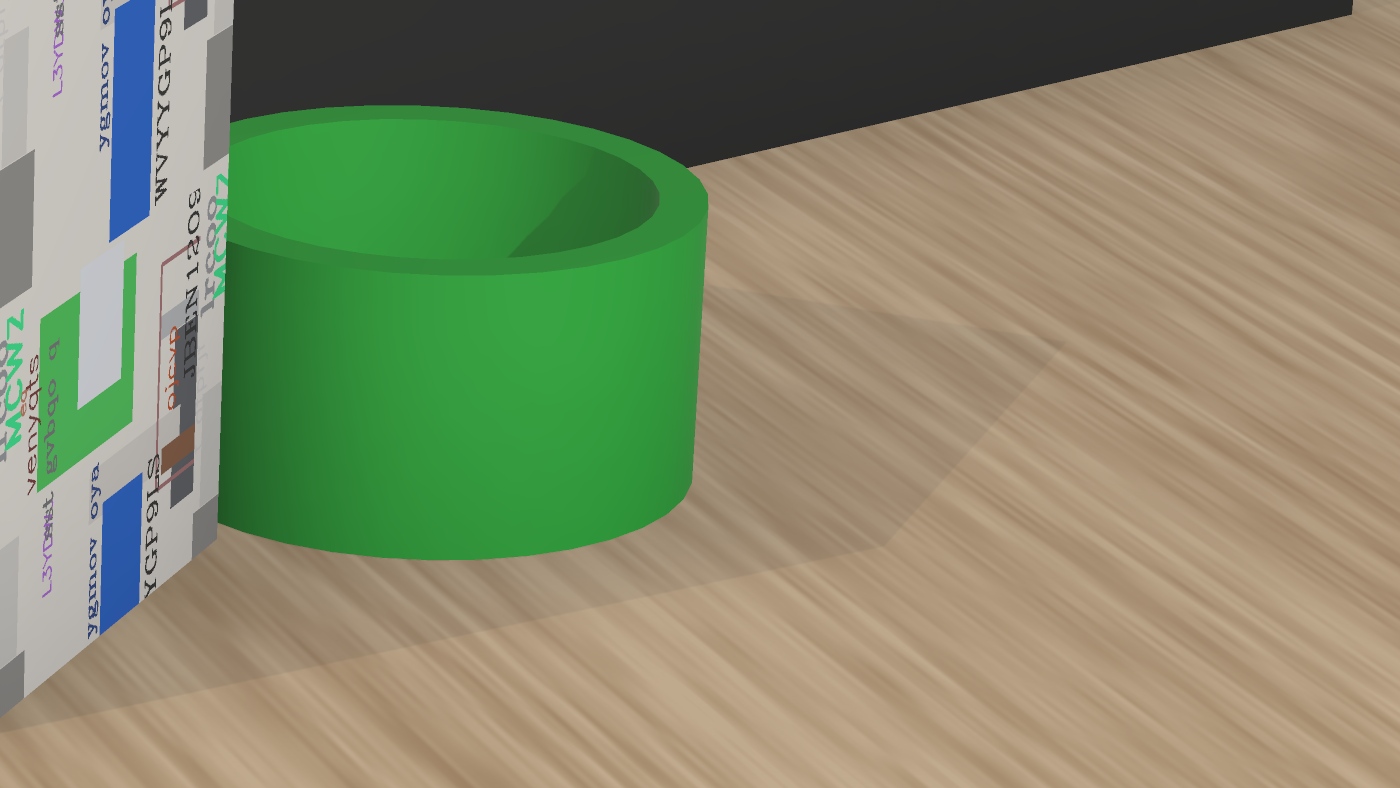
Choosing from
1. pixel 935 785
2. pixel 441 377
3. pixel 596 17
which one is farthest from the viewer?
pixel 596 17

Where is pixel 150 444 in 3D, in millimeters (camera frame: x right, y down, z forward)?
(-85, 8, 923)

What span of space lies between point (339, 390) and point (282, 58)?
147 millimetres

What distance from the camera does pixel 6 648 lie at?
88.0 cm

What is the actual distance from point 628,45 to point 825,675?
0.824 feet

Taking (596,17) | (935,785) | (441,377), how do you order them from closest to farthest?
(935,785)
(441,377)
(596,17)

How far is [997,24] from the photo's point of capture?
121.5 centimetres

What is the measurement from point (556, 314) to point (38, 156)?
4.47 inches

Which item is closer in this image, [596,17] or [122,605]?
[122,605]

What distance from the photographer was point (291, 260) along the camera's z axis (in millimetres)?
943

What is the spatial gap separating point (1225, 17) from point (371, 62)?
0.795ft

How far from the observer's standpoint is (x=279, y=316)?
947 millimetres

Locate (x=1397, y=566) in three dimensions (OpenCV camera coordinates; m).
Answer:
(0.114, 0.028, 0.977)

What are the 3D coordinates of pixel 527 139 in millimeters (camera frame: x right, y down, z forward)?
(-29, -43, 1016)

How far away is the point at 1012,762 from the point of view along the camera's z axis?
0.890 meters

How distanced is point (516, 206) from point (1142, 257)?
0.510ft

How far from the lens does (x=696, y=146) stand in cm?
116.3

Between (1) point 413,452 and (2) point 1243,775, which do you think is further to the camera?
(1) point 413,452

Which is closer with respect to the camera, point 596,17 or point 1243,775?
point 1243,775

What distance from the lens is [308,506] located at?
0.955 metres

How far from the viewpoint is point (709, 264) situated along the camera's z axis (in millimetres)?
1107

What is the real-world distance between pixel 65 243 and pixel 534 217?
0.513 feet

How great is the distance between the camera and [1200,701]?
0.917m
